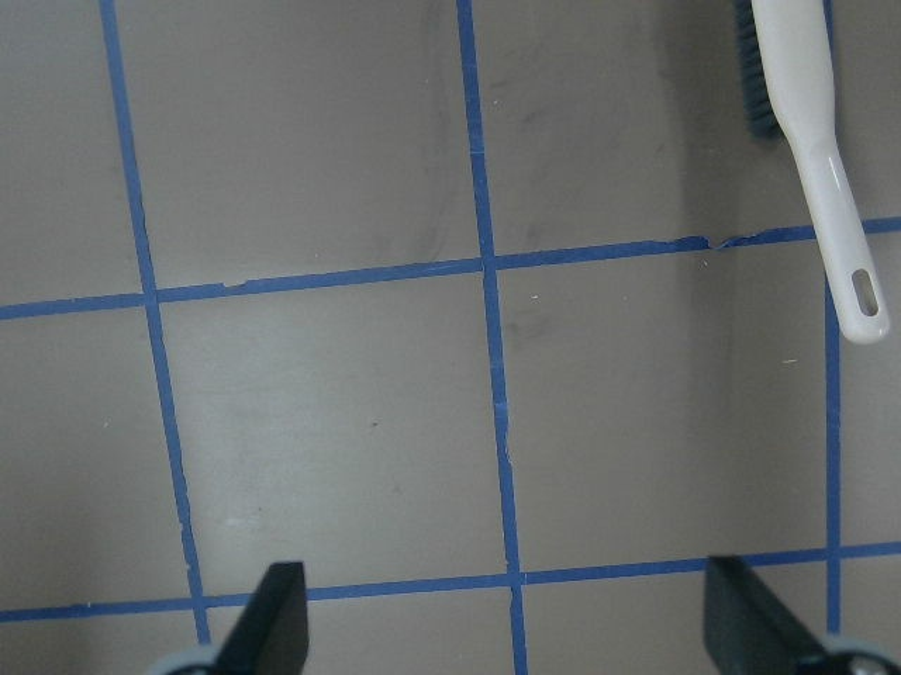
Guess how far the handle is from the lens. I need it in cm.
Answer: 37.3 centimetres
Longest side of the handle — how long in cm?
Answer: 12.2 centimetres
